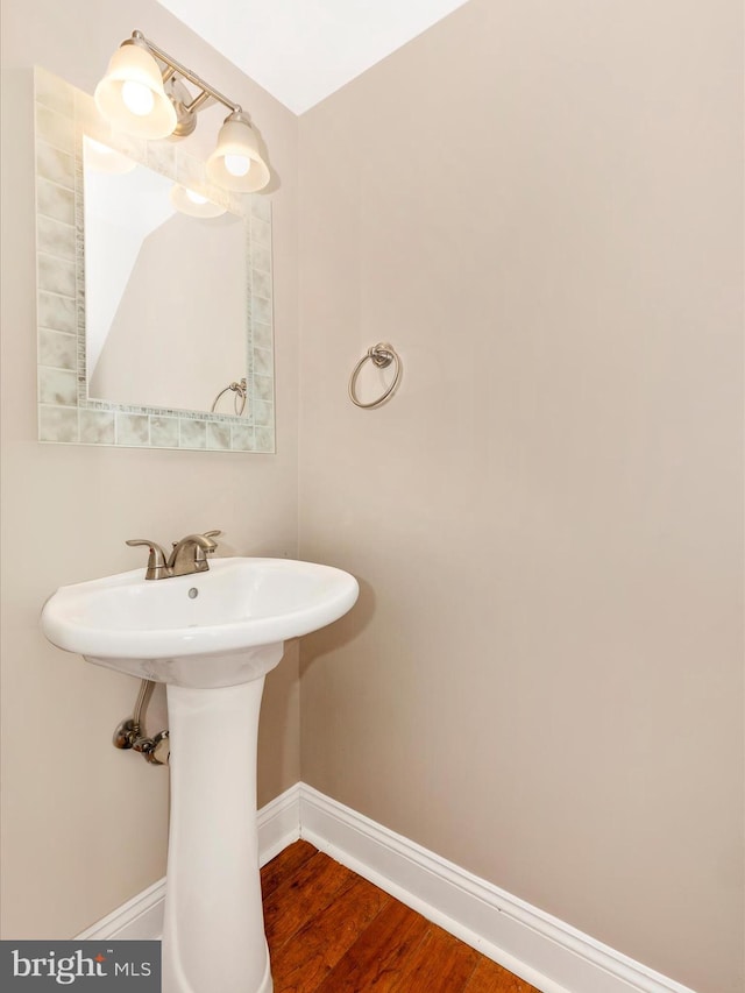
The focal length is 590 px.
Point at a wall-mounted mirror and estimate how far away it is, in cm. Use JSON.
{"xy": [147, 292], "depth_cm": 131.3}
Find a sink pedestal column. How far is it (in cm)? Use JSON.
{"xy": [214, 844], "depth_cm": 112.4}
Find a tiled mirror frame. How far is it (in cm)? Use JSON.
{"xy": [69, 293], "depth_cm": 117.3}
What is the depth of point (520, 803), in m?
1.292
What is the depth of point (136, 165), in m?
1.279
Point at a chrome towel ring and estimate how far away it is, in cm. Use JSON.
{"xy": [382, 362], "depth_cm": 147.6}
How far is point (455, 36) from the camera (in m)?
1.357
